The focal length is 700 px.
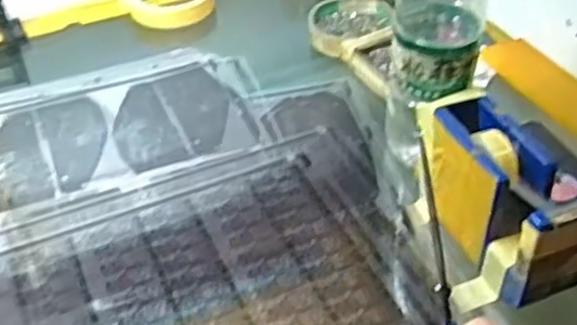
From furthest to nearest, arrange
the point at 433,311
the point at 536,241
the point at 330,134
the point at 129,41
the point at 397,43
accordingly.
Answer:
1. the point at 129,41
2. the point at 330,134
3. the point at 397,43
4. the point at 433,311
5. the point at 536,241

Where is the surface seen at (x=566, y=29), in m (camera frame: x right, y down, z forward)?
(0.250, -0.119, 0.621)

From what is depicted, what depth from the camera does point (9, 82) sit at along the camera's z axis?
770mm

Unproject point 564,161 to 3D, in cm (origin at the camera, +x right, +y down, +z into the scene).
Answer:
(22.1, 0.0, 55.6)

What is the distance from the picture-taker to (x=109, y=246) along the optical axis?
0.498 meters

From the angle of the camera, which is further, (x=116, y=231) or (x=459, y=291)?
(x=116, y=231)

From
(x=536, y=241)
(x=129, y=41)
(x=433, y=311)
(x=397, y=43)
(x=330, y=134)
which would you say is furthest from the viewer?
(x=129, y=41)

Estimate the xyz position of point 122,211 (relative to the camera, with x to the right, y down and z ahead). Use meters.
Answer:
(-0.122, 0.036, 0.526)

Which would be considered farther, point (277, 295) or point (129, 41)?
point (129, 41)

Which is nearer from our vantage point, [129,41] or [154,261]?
[154,261]

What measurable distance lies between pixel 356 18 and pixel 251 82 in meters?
0.146

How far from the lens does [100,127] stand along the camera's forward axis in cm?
60.4

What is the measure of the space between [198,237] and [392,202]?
0.469 ft

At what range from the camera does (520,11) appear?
0.665 meters

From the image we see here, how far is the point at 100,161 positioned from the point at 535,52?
1.345 ft

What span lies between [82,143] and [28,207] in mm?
77

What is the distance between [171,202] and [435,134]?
0.660 ft

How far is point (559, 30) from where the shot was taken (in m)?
0.629

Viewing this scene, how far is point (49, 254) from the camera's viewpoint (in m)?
0.494

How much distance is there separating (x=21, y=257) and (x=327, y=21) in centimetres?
38.3

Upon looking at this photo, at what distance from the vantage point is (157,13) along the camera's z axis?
2.476 feet

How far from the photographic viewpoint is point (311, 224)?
50.4cm

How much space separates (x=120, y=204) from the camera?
0.532 m
